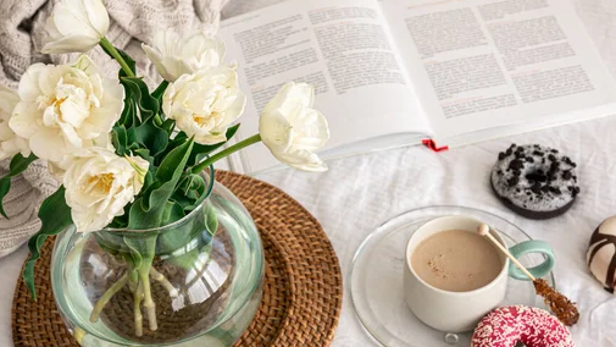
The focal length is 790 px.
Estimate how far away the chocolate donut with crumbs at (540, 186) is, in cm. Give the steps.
Edge pixels: (489, 181), (578, 182)
Physical span ~ 10.0 cm
Span in the image = sqrt((578 - 489)**2 + (182 - 181)**2) = 89 px
Distance = focal length * physical span / span in the image = 790 * 10.0 / 89 = 88.8 cm
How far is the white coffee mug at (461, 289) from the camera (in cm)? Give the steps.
Edge pixels: (403, 268), (552, 268)
Physical span ~ 14.3 cm
Span in the image = 552 - 403 = 149 px
Distance = focal length * physical span / span in the image = 790 * 14.3 / 149 = 75.8 cm
